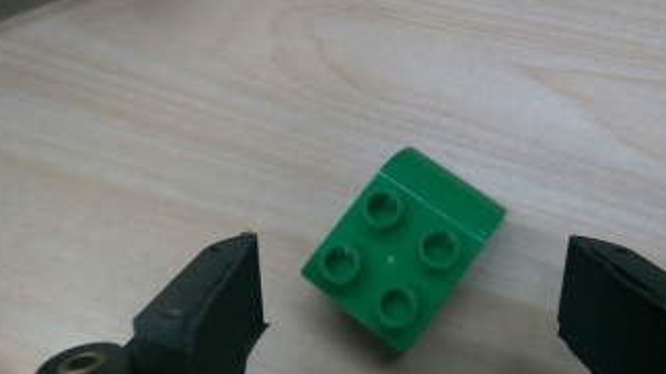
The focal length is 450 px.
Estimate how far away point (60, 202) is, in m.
0.142
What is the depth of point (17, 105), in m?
0.153
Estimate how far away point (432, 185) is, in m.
0.108
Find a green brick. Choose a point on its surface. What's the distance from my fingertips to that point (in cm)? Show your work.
Where the fingertips would meet: at (406, 258), depth ≈ 11.2 cm
Green brick: at (403, 251), depth ≈ 10.5 cm
Forward = object depth − fingertip depth = 10.5 − 11.2 = -0.7 cm
Right of the fingertips ≈ -0.1 cm
Down from the fingertips ≈ -0.2 cm
Straight-line distance = √(forward² + right² + down²) = √((-0.7)² + (-0.1)² + (-0.2)²) = 0.7 cm
